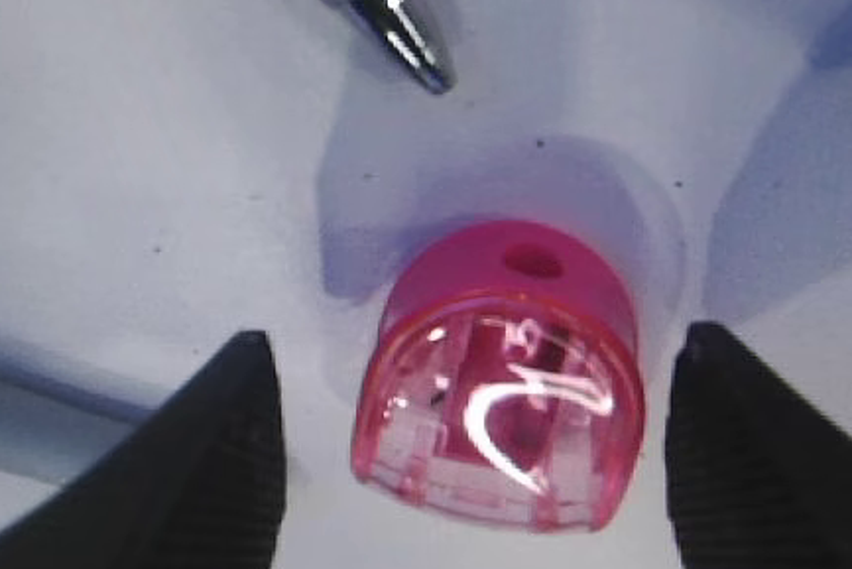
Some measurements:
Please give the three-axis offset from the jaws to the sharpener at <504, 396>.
0.004m to the right, then 0.004m down, then 0.003m back
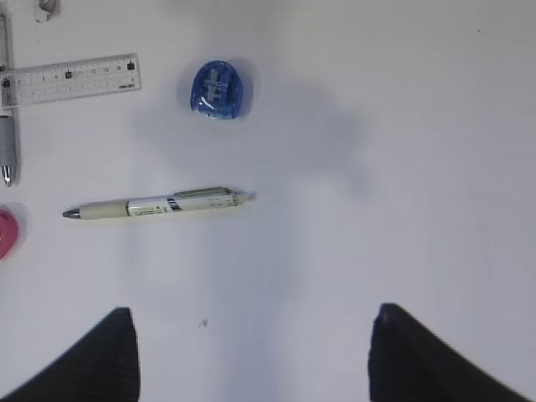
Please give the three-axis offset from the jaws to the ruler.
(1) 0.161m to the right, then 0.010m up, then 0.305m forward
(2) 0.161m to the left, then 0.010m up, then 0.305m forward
2
